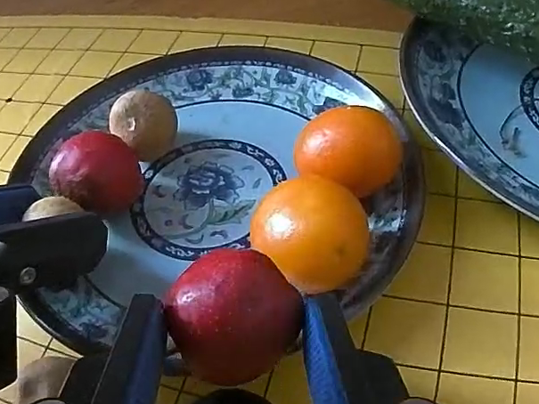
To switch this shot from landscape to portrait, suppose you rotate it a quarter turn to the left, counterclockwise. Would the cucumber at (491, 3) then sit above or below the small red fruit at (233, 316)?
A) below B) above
B
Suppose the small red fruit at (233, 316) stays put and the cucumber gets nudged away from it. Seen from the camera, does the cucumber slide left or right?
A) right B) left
A
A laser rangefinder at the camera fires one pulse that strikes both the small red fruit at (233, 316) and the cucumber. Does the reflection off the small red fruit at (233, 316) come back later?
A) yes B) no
B
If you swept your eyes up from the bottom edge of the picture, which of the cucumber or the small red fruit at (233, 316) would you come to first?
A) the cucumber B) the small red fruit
B
